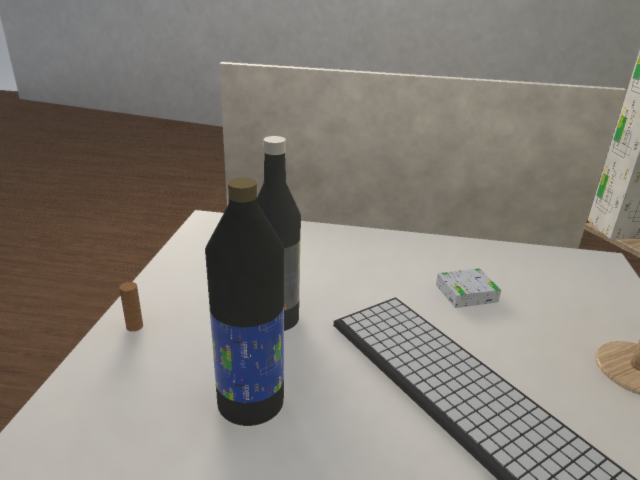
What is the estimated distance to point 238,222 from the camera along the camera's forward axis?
0.553 metres

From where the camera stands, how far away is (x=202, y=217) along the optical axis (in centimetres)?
117.9

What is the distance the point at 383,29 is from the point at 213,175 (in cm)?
172.2

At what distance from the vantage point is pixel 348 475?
0.605 metres

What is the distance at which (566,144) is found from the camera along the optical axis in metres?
1.262

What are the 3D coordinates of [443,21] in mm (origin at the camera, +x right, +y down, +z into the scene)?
(912, -1613, 3891)

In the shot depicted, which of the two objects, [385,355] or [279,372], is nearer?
[279,372]

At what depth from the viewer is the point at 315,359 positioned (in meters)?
0.777

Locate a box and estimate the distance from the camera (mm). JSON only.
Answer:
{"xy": [468, 288], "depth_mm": 911}

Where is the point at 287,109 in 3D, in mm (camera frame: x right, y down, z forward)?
(-82, -329, 1329)

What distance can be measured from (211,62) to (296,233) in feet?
13.988

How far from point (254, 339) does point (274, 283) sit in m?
0.072

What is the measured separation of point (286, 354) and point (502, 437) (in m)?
0.315

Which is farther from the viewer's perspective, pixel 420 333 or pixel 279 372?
pixel 420 333

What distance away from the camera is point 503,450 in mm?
626

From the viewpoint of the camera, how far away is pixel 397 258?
1.048 metres

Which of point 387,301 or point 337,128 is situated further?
point 337,128

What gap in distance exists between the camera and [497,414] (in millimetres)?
676

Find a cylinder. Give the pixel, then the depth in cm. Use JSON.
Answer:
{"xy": [131, 306], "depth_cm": 79.7}
